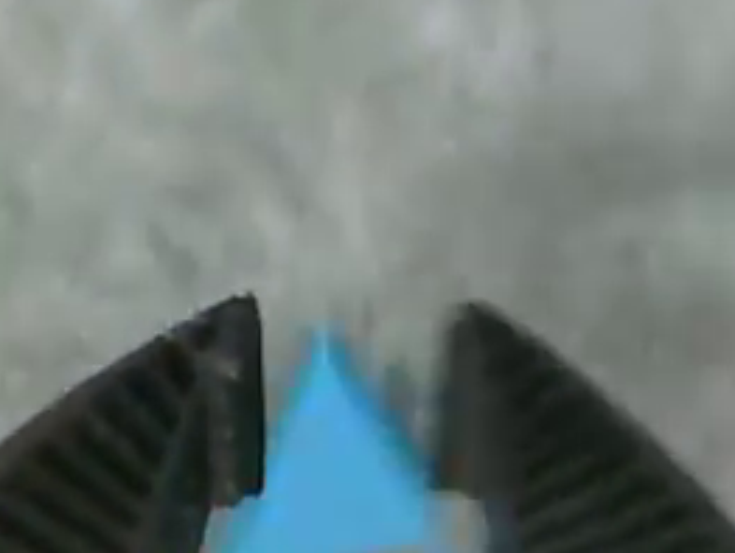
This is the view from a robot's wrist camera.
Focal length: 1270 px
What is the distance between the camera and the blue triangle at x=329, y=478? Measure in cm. 18.7 centimeters
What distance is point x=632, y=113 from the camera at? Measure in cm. 16.5 centimeters
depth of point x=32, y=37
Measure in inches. 6.1 inches
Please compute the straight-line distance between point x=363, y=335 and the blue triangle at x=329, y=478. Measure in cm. 2.2 centimeters
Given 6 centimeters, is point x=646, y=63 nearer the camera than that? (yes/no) no
